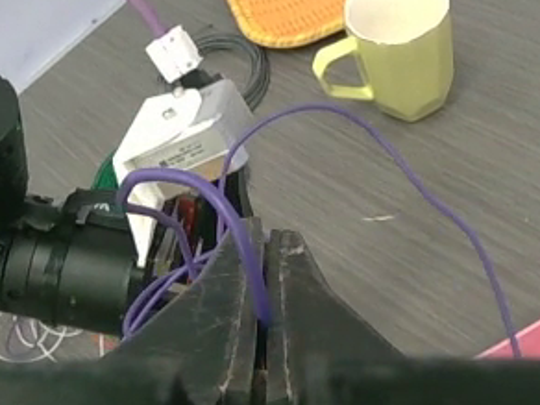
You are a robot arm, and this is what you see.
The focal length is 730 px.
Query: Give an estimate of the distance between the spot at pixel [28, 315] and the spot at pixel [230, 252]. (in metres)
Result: 0.231 metres
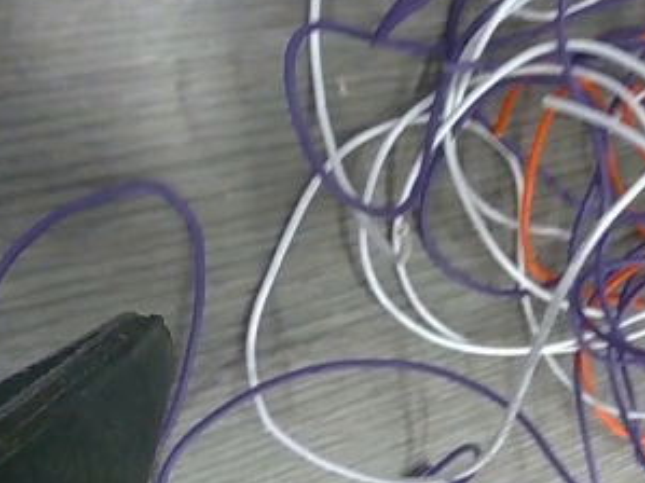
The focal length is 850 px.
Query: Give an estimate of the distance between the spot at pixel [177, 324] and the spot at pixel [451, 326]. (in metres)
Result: 0.068 metres
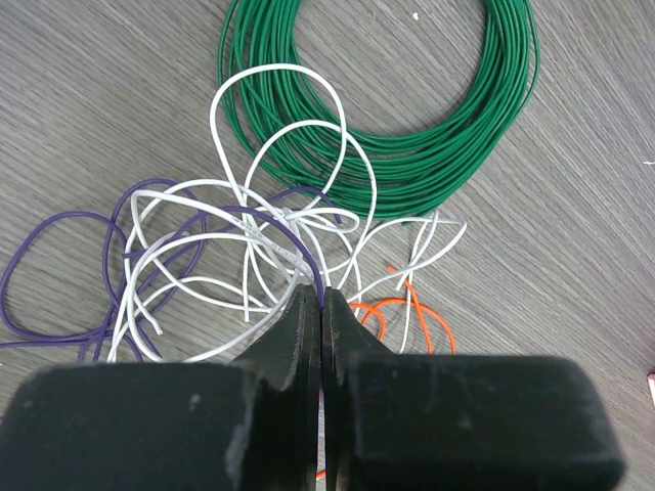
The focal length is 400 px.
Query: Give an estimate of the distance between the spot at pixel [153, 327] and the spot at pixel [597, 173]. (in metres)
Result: 0.257 metres
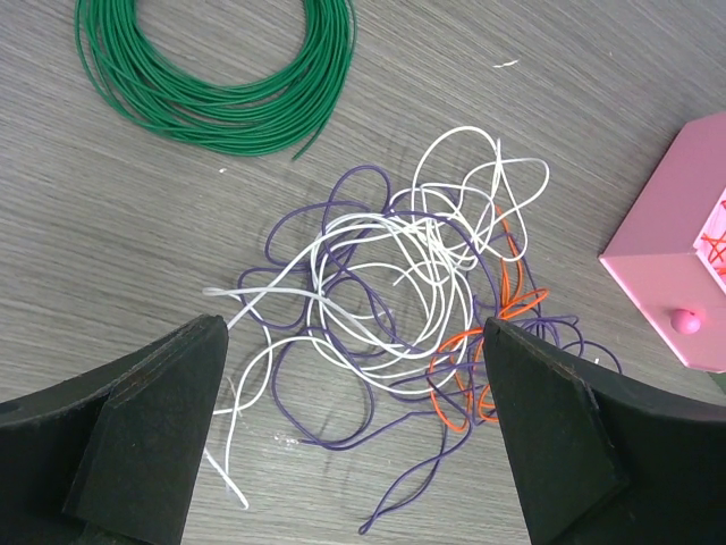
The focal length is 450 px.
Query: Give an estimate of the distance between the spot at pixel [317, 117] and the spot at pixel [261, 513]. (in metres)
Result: 0.229 metres
